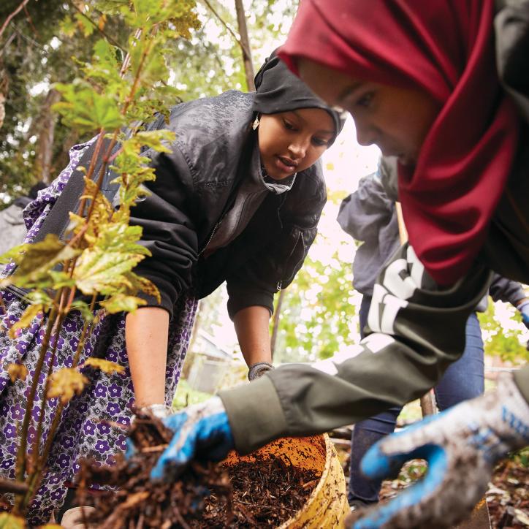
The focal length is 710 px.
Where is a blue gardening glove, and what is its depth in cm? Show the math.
Pixel: (193, 438)
Edges: (150, 473), (226, 413)
Apparent size = √((226 − 150)² + (473 − 413)²) = 97 px
Real size ≈ 13.5 cm
Depth = focal length × real size / apparent size = 710 × 13.5 / 97 = 98.8 cm
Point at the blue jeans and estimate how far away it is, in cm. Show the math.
Pixel: (446, 398)
Edges: (348, 497), (481, 331)
Apparent size = √((481 − 348)² + (497 − 331)²) = 213 px
Real size ≈ 55.2 cm
Depth = focal length × real size / apparent size = 710 × 55.2 / 213 = 184.0 cm
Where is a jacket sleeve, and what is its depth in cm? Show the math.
Pixel: (371, 364)
Edges: (235, 443), (489, 279)
Apparent size = √((489 − 235)² + (443 − 279)²) = 302 px
Real size ≈ 47.3 cm
Depth = focal length × real size / apparent size = 710 × 47.3 / 302 = 111.2 cm
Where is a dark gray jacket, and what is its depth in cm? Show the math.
Pixel: (210, 200)
Edges: (199, 99), (240, 307)
Apparent size = √((240 − 199)² + (307 − 99)²) = 212 px
Real size ≈ 42.3 cm
Depth = focal length × real size / apparent size = 710 × 42.3 / 212 = 141.7 cm
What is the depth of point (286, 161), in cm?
146.8
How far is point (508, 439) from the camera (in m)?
0.982
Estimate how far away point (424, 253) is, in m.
1.132
